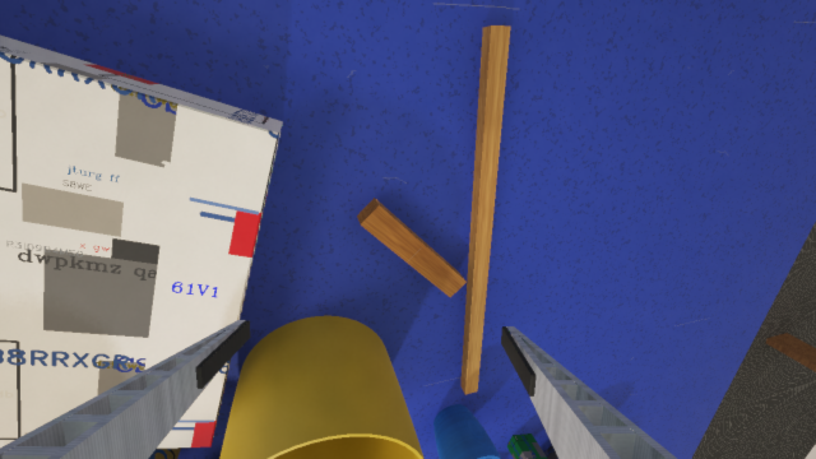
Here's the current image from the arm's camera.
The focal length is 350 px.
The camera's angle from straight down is 29 degrees.
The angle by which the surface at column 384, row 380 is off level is 88 degrees.
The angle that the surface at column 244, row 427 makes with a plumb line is 1 degree.
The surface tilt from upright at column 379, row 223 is 90 degrees.
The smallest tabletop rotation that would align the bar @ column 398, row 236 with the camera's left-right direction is 46 degrees.
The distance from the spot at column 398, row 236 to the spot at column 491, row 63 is 120 millimeters.
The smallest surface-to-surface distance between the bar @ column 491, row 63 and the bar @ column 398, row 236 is 8 millimeters.
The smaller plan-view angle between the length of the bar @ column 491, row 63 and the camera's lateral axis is 89 degrees.
